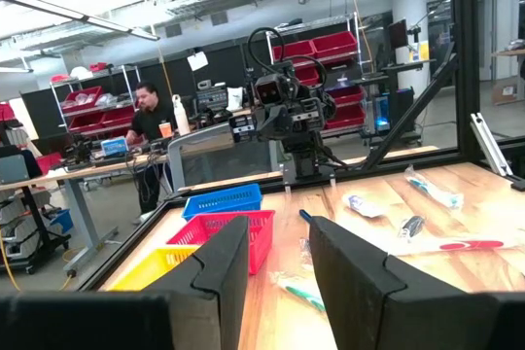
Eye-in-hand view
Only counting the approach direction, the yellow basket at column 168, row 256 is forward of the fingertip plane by 30.1 cm.
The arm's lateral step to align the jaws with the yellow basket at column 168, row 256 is 13.5 cm to the left.
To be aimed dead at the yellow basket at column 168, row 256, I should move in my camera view down.
